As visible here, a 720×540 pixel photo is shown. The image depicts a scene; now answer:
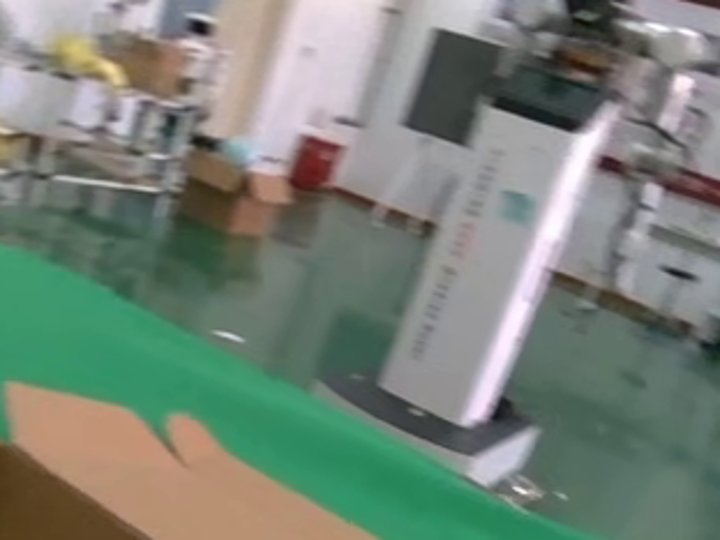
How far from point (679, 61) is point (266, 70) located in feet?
13.779

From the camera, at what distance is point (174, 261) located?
443.2 centimetres

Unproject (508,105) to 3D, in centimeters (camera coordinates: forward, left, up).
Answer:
(242.9, -37.6, 41.5)

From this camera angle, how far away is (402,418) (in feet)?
7.973

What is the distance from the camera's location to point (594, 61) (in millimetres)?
2555

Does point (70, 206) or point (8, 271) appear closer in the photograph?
point (8, 271)

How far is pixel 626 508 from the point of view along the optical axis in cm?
314.6

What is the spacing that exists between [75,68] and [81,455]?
13.818 feet

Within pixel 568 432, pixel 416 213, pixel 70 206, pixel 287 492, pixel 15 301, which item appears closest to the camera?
pixel 287 492

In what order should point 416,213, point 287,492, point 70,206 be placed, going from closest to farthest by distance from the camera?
1. point 287,492
2. point 70,206
3. point 416,213

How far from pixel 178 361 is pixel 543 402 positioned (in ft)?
11.348

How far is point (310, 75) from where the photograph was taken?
21.395 feet

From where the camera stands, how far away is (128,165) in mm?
5415

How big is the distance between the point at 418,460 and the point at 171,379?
217 mm

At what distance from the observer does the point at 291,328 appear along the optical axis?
3.960 meters

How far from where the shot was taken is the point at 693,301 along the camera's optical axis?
6.047 m

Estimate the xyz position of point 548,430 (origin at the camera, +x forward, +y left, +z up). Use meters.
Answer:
(3.715, -0.764, -0.658)

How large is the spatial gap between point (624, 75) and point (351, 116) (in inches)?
166.33

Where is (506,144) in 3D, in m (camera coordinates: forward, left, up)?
(2.437, -0.373, 0.318)

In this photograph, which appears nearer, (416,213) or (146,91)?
(146,91)

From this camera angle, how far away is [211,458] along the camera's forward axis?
622mm

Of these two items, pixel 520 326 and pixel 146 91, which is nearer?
pixel 520 326

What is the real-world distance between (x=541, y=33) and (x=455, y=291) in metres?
0.734
